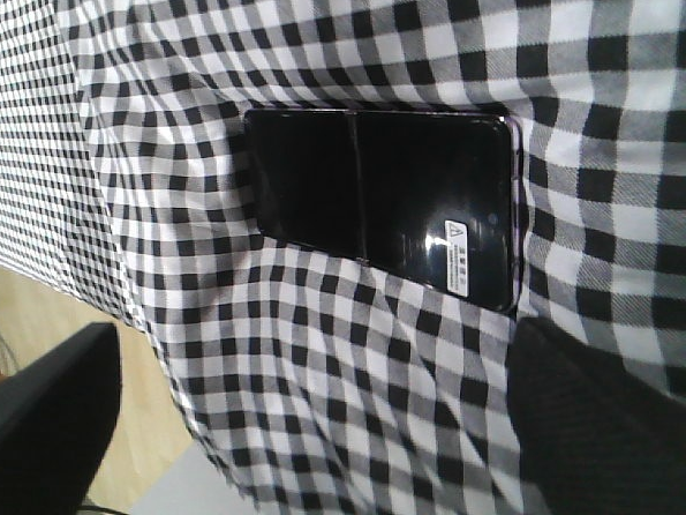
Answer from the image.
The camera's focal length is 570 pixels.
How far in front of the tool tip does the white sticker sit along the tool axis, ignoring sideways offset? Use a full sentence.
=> Only counting the approach direction, the white sticker is forward of the fingertip plane by 4.1 inches.
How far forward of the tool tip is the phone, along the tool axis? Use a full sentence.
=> Projected onto the approach axis, the distance from the fingertips to the phone comes to 5.5 inches.
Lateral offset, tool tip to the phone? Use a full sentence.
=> The lateral move that lines the hand up with the phone is 1.2 inches right.
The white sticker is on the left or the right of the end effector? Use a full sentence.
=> With the gripper as reference, the white sticker sits to the right.
